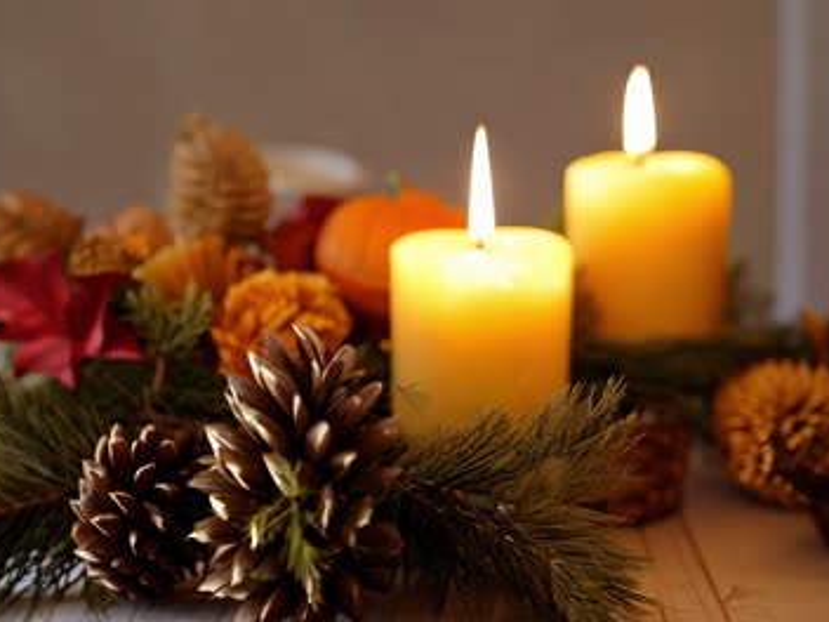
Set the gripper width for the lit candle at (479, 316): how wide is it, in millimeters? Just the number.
69
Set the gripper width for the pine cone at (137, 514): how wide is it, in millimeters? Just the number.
44
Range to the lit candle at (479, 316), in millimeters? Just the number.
865
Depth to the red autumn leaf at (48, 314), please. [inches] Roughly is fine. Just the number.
37
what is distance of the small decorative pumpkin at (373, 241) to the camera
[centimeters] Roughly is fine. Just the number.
97
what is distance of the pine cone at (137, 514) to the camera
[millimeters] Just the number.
824
